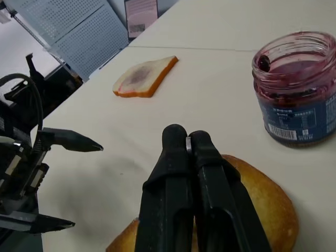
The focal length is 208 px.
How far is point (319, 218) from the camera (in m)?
0.138
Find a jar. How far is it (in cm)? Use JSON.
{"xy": [296, 87], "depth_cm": 13.3}
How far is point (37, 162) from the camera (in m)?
0.218
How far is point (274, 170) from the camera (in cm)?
17.3
